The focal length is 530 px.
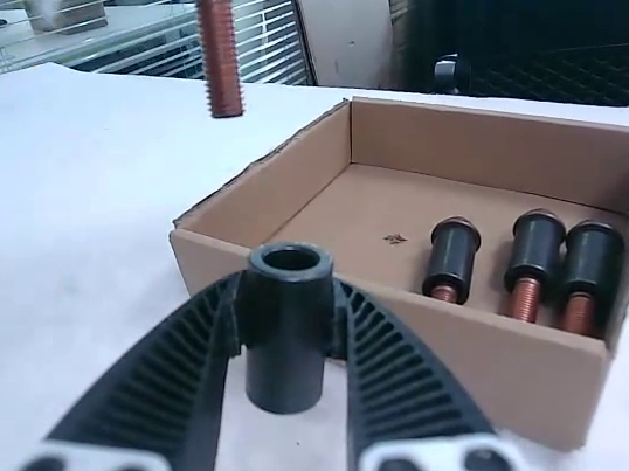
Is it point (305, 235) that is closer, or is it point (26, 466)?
point (26, 466)

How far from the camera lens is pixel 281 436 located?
181mm

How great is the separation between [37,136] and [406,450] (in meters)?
0.553

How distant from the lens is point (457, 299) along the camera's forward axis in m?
0.204

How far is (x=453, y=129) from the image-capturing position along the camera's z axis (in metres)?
0.273

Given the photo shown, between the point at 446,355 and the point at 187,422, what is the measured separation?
95 mm

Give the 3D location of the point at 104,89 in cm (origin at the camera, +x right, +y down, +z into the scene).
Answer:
(-24.4, -17.0, 61.3)

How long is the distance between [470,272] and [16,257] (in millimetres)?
275

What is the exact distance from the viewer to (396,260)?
0.813ft

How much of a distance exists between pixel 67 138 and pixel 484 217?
0.422m

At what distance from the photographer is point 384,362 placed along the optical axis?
0.098 meters

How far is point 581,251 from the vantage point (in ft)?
0.657

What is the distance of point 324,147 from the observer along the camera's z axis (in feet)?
0.941

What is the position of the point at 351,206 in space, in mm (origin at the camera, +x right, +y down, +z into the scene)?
(20, -16, 285)

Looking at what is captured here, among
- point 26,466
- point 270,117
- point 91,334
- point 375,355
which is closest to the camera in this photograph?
point 26,466

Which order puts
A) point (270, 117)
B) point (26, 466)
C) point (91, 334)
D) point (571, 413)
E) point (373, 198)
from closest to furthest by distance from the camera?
point (26, 466)
point (571, 413)
point (91, 334)
point (373, 198)
point (270, 117)

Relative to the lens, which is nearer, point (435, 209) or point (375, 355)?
point (375, 355)

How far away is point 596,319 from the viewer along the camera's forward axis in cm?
18.4

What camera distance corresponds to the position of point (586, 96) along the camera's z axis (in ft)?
2.154

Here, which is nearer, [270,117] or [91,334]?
[91,334]

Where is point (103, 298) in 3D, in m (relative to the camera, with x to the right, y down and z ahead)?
(-0.109, 0.033, 0.272)

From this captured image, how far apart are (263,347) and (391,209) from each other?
0.174m

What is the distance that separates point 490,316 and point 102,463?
0.109 meters
